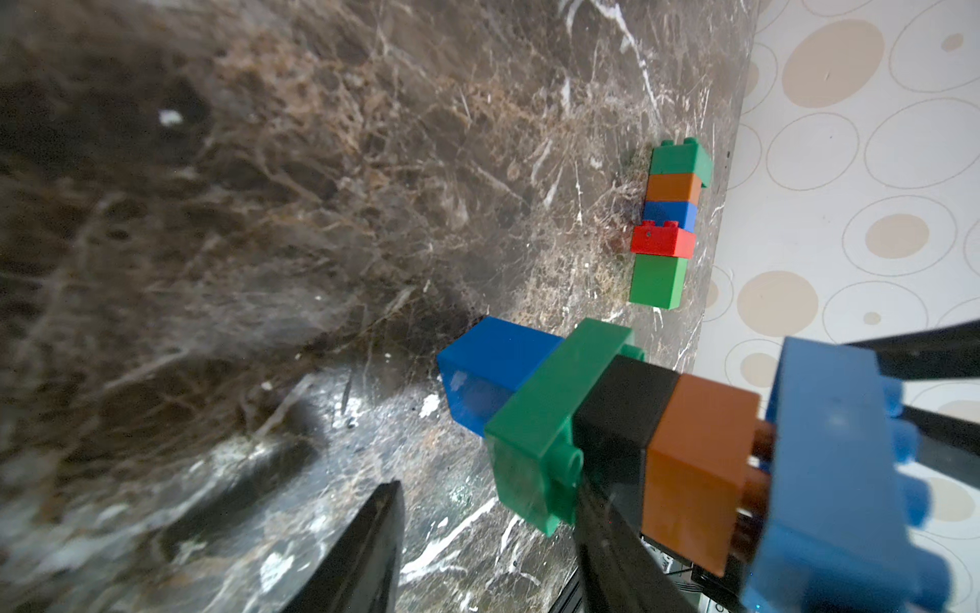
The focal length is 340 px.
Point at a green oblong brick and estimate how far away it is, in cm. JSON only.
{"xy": [536, 458], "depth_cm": 8.7}
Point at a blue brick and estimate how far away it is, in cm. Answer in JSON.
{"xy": [498, 354], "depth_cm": 12.7}
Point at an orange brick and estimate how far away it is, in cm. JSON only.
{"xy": [699, 450], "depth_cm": 8.0}
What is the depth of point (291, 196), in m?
0.086
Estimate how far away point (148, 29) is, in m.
0.063
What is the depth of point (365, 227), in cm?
10.1
